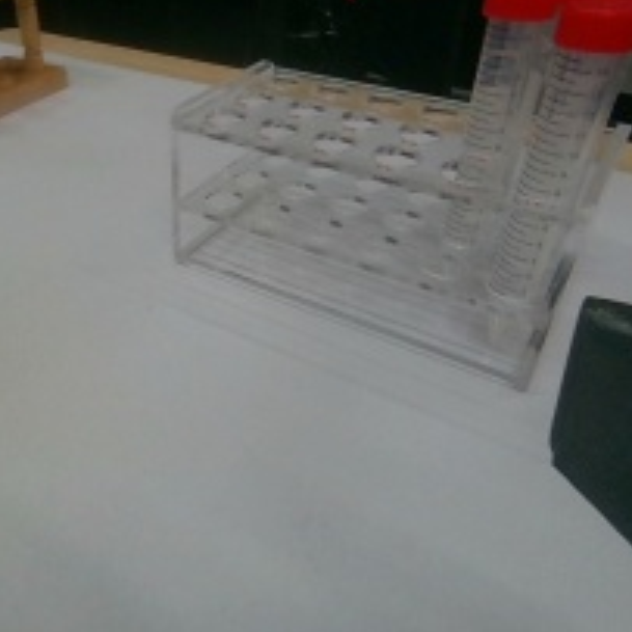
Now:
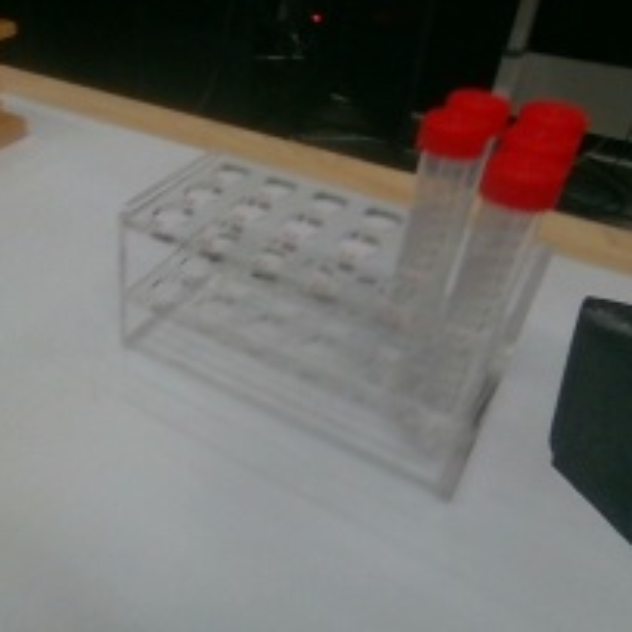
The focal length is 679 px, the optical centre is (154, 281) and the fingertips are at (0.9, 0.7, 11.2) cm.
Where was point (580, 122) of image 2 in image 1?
out of view
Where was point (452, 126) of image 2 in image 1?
out of view
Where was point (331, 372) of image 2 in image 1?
[396, 266]
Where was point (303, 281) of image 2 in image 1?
[364, 167]
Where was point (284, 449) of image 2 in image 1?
[348, 346]
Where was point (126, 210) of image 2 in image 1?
[177, 113]
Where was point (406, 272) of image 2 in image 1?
[473, 153]
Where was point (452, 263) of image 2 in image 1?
[522, 137]
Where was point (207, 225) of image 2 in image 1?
[261, 124]
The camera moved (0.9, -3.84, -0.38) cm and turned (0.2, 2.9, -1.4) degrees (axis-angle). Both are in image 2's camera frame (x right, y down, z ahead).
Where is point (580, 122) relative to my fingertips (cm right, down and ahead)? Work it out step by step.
In image 1: out of view, so can't triangulate
Estimated depth ≈ 22.1 cm
Right of the camera = (x - centre x) × depth / focal length = (580 - 154) × 22.1 / 679 = 13.9 cm
Down from the camera = (y - centre y) × depth / focal length = (122 - 281) × 22.1 / 679 = -5.2 cm
From the fingertips = (right, down, depth) - fingertips = (13.9, -5.2, 22.1) - (0.9, 0.7, 11.2) = (13.0, -5.9, 10.9) cm
Between the fingers? no
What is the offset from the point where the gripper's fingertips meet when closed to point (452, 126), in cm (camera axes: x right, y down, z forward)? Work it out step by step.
In image 1: out of view, so can't triangulate
Estimated depth ≈ 21.8 cm
Right of the camera = (x - centre x) × depth / focal length = (452 - 154) × 21.8 / 679 = 9.6 cm
Down from the camera = (y - centre y) × depth / focal length = (126 - 281) × 21.8 / 679 = -5.0 cm
From the fingertips = (right, down, depth) - fingertips = (9.6, -5.0, 21.8) - (0.9, 0.7, 11.2) = (8.7, -5.7, 10.6) cm
Between the fingers? no
